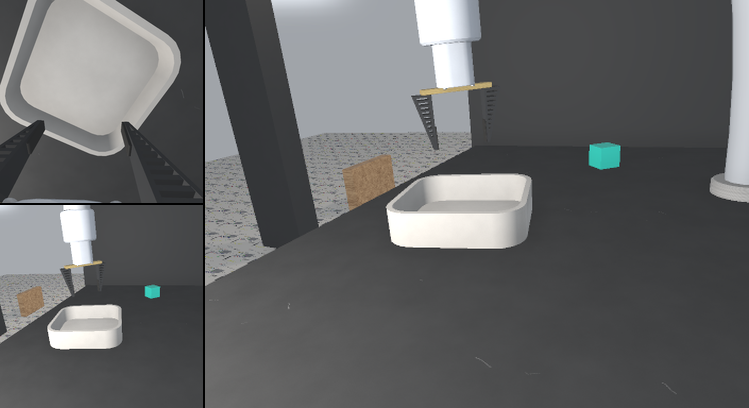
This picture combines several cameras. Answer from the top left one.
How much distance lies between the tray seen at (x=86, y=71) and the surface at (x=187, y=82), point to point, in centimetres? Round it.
15cm

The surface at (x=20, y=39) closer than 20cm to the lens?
yes

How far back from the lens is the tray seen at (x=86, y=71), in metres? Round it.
0.21m

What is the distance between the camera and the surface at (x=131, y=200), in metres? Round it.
0.32m

